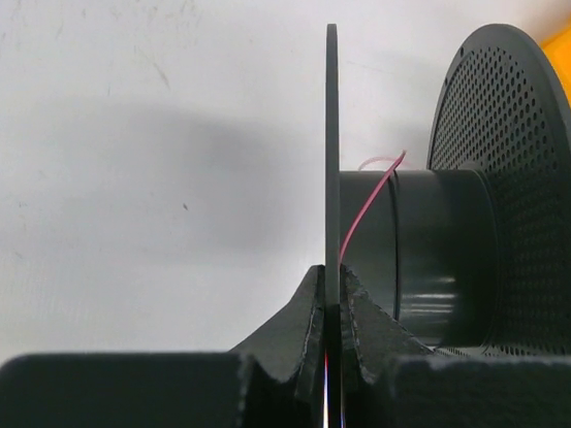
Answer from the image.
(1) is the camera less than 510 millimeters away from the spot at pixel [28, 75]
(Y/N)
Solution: Y
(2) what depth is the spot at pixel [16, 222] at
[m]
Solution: 0.385 meters.
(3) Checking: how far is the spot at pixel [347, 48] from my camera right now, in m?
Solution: Looks like 0.474 meters.
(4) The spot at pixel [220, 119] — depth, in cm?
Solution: Its depth is about 43.3 centimeters.
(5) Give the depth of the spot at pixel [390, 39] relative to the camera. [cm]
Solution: I'd estimate 48.8 centimeters.
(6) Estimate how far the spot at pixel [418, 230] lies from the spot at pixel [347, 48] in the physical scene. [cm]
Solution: Around 35.9 centimeters, point to point.
